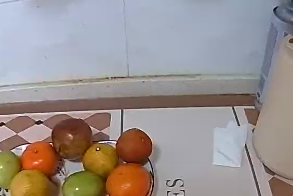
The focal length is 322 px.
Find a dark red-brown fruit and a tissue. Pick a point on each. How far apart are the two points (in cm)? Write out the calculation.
Dark red-brown fruit: pixel (71, 138), depth ≈ 50.1 cm
Tissue: pixel (229, 146), depth ≈ 53.8 cm
Gap in the image plane ≈ 26.9 cm
Depth gap = 53.8 − 50.1 = 3.7 cm
Distance = √(gap in the image plane² + depth gap²) = √(26.9² + 3.7²) = 27.2 cm
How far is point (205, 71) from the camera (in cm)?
64.1
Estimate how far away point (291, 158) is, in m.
0.47
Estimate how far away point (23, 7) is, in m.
0.54
